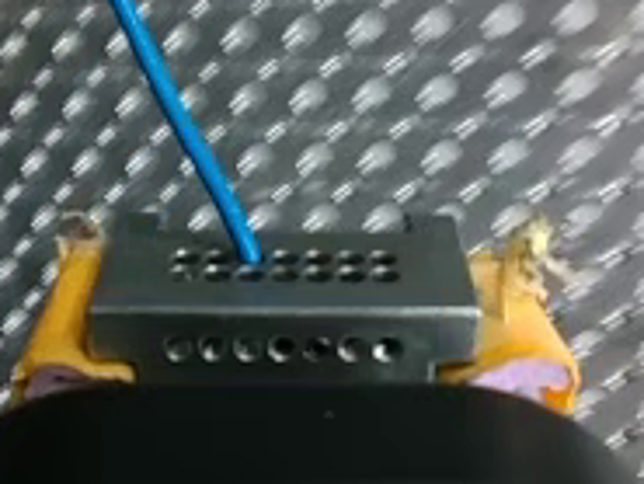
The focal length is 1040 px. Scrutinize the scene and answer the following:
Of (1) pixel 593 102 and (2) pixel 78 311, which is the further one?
(1) pixel 593 102

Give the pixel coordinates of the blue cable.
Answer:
(137, 33)

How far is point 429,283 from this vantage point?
119mm

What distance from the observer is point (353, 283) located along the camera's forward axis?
0.389 feet

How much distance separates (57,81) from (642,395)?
21.2cm

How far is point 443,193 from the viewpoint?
1.051 ft

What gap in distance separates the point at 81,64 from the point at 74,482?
280mm

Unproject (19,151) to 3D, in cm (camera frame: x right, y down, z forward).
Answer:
(-10.5, -3.1, 35.6)

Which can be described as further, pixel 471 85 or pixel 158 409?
pixel 471 85

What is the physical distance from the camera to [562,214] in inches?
12.32

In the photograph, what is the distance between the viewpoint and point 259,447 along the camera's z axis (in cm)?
8.1

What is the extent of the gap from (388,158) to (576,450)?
0.241 metres

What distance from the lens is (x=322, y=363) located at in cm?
11.6

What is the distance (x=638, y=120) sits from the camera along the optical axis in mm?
298

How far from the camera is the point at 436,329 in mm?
115

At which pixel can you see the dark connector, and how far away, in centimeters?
(273, 304), 11.5 centimeters

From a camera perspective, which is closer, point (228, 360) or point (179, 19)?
point (228, 360)

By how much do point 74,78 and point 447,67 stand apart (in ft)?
0.406

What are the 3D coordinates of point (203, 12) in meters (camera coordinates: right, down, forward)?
(-0.037, -0.072, 0.323)
